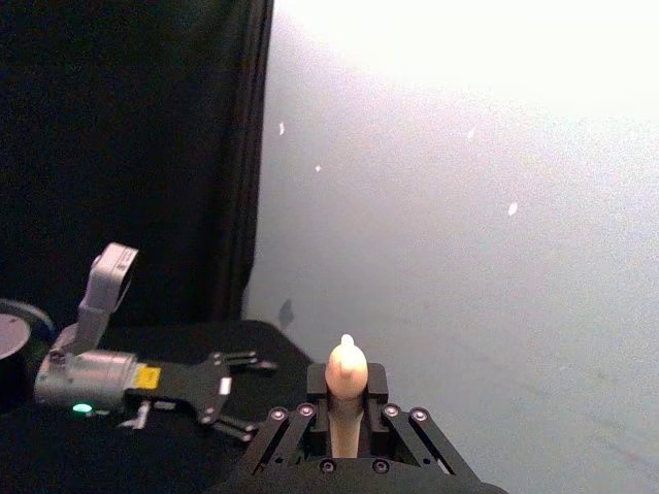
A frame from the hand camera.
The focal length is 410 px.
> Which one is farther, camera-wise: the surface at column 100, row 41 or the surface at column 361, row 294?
The surface at column 100, row 41
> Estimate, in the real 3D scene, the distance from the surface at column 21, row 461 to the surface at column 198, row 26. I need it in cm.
Around 87.7 cm
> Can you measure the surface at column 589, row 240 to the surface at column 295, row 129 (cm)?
Around 64.3 cm
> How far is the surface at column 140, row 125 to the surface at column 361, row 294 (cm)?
Around 62.9 cm
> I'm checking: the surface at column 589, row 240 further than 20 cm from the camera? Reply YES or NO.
YES
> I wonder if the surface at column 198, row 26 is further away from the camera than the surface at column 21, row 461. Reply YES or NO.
YES
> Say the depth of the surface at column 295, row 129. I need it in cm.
Around 88.7 cm
